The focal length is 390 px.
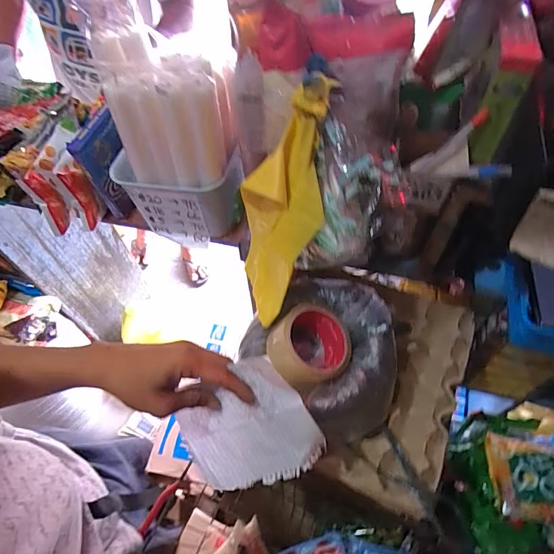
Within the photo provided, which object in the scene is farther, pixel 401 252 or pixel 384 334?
pixel 401 252

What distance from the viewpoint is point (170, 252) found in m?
1.721

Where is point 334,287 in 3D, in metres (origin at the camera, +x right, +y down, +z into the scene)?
(0.077, 0.015, 0.522)

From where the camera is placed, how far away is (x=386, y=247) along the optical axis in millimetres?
547

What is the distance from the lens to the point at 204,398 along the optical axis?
400mm

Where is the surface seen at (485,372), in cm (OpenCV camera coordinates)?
(38.7, 17.8, 72.3)

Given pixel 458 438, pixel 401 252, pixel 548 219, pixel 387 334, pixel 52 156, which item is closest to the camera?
pixel 548 219

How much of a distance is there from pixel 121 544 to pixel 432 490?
37.6 cm

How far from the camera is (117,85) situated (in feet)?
1.376

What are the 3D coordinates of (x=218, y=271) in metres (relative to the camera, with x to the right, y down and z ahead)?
(-0.248, -0.024, 1.645)

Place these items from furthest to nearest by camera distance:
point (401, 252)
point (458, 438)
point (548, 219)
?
point (458, 438) → point (401, 252) → point (548, 219)

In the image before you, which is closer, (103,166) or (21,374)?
(21,374)

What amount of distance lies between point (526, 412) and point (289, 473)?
28.50 inches

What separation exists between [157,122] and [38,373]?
28.8cm

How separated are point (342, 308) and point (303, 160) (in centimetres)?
20.2

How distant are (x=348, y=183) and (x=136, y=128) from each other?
263 mm

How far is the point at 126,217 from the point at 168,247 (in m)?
1.095

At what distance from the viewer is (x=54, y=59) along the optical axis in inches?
37.68

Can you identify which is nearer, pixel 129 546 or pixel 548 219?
pixel 548 219

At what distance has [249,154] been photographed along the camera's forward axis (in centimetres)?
53.2

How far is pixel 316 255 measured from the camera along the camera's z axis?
0.460 m

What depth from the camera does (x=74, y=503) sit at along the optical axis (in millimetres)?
393

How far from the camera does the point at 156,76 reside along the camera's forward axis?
411 millimetres
